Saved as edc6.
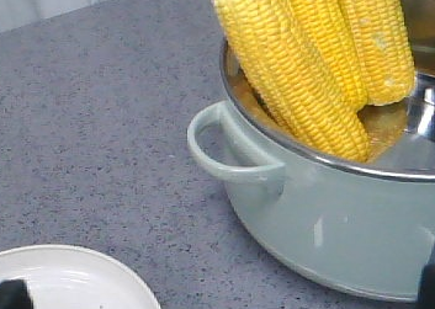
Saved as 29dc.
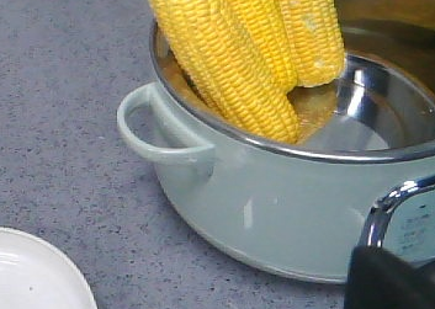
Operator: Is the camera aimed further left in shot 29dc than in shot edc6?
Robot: No.
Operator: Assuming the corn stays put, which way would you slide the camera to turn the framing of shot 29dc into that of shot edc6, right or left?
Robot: Left.
